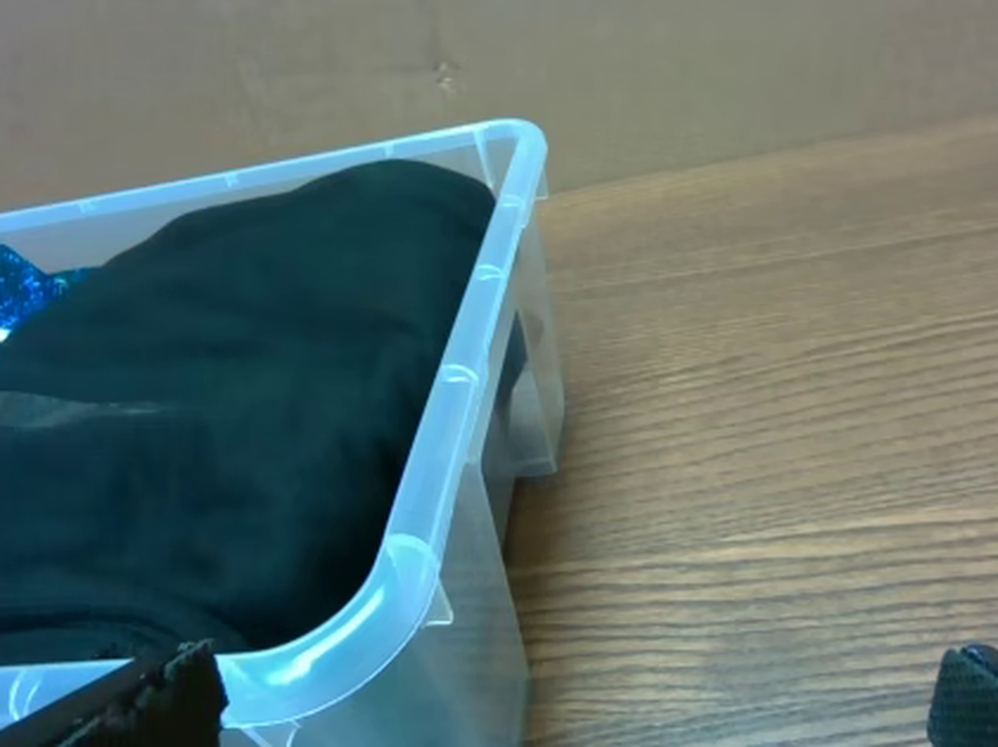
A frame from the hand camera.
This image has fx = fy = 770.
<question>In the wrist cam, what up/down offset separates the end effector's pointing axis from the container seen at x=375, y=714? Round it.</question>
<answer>6 centimeters down.</answer>
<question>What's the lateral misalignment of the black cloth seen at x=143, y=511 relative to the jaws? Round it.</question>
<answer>11 centimeters left.</answer>
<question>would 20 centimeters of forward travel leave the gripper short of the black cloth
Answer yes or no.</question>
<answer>No.</answer>
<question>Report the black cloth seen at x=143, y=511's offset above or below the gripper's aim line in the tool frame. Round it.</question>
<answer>4 centimeters down.</answer>
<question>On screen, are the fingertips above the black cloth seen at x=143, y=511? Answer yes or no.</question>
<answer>No.</answer>
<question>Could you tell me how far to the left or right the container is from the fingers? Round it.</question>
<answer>4 centimeters left.</answer>
